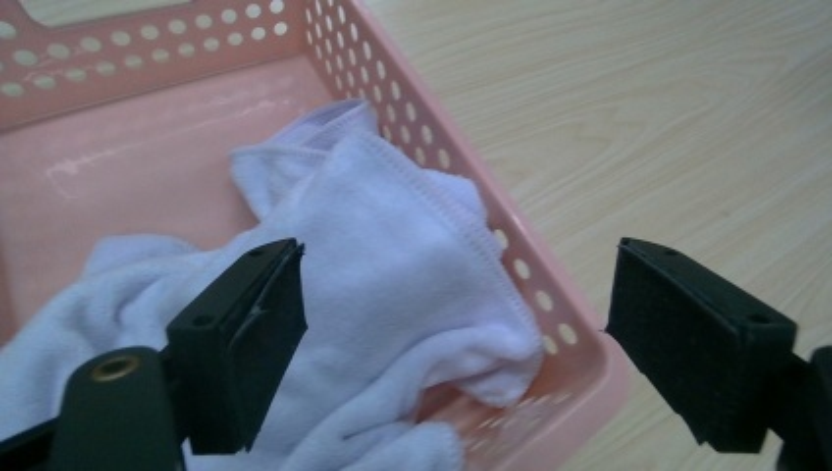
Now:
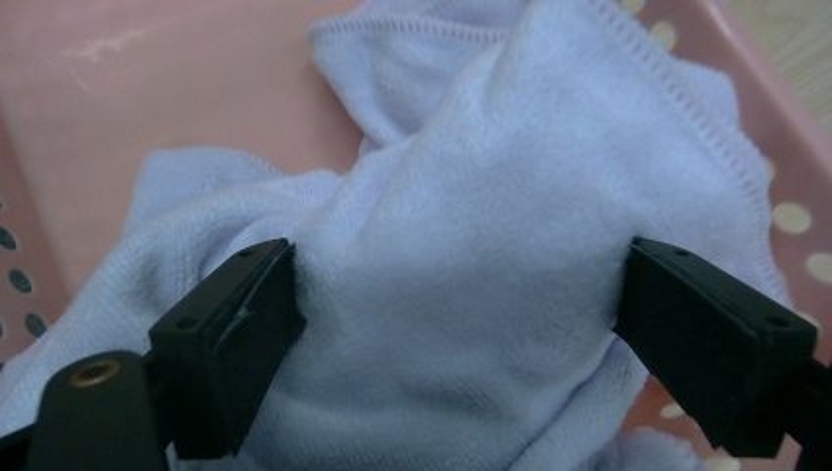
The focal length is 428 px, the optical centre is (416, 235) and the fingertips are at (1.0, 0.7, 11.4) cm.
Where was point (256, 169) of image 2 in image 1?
[179, 248]
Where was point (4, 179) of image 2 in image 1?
out of view
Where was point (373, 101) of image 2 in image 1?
[266, 200]
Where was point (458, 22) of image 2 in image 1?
[322, 150]
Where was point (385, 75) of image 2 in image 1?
[274, 183]
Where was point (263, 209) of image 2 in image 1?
[171, 270]
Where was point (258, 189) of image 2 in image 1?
[174, 259]
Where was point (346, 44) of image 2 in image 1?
[250, 163]
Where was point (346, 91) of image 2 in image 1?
[249, 194]
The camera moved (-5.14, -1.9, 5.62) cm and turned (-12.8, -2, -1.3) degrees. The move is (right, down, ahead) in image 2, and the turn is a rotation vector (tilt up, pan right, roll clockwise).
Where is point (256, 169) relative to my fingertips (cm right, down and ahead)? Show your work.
Same point in image 1: (179, 248)
Lens distortion: small
With the camera's turn undone = (179, 248) rotated by (12.8, 2, 1.3) degrees = (195, 147)
Disparity in x = 195 - 256 = -61 px
Pixels from centre = 195 - 416 = -221 px
Depth = (focal length * move right - pixels from centre * move ahead) / disparity = (428 * (-5.14) - (-221) * 5.62) / (-61) = (-2199.92 - (-1242.02)) / (-61) = -957.9 / (-61) = 15.7 cm
Right of the camera = (x - centre x) * depth / focal length = (256 - 416) * 15.7 / 428 = -5.9 cm
Down from the camera = (y - centre y) * depth / focal length = (169 - 235) * 15.7 / 428 = -2.4 cm
Offset = (right, down, depth) - fingertips = (-5.9, -2.4, 15.7) - (1.0, 0.7, 11.4) = (-6.9, -3.1, 4.3) cm
Between the fingers? no
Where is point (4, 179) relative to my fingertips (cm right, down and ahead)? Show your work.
Same point in image 1: out of view, so can't triangulate
Depth by eye ≈ 14.5 cm
Right of the camera = (x - centre x) * depth / focal length = (4 - 416) * 14.5 / 428 = -14.0 cm
Down from the camera = (y - centre y) * depth / focal length = (179 - 235) * 14.5 / 428 = -1.9 cm
Offset = (right, down, depth) - fingertips = (-14.0, -1.9, 14.5) - (1.0, 0.7, 11.4) = (-15.0, -2.6, 3.1) cm
Between the fingers? no
